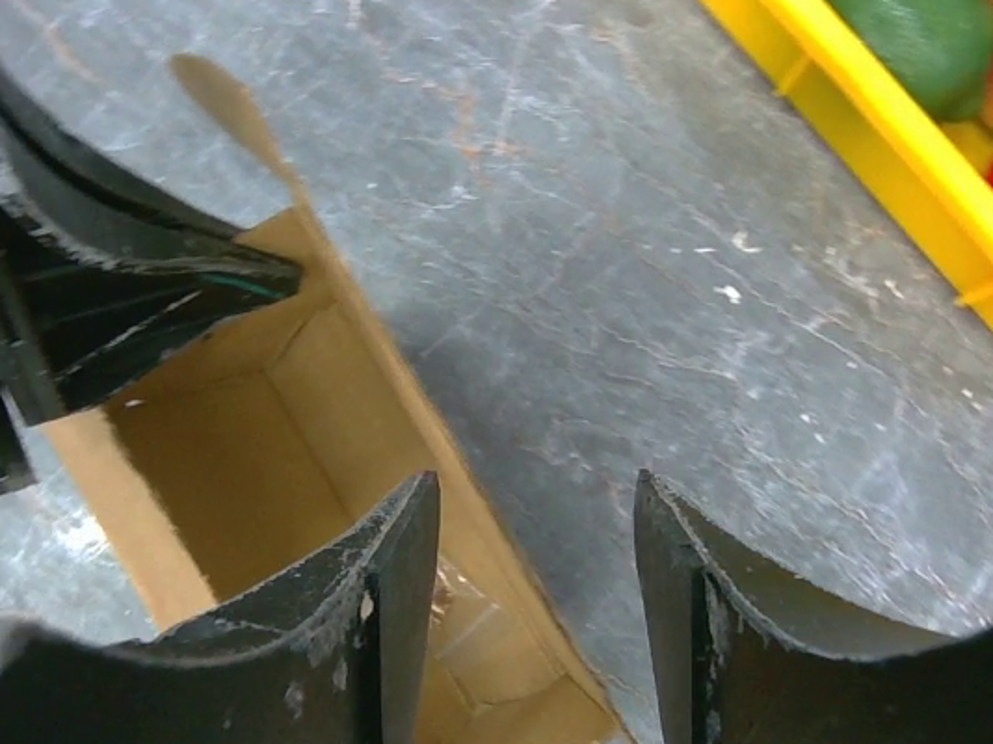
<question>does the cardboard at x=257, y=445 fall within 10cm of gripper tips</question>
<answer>no</answer>
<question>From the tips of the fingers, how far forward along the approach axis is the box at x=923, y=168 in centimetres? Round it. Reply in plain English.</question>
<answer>Only counting the approach direction, the box at x=923, y=168 is forward of the fingertip plane by 16cm.</answer>
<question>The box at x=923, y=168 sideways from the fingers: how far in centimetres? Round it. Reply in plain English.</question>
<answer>Laterally, the box at x=923, y=168 lies away from the gripper tips by 15cm right.</answer>
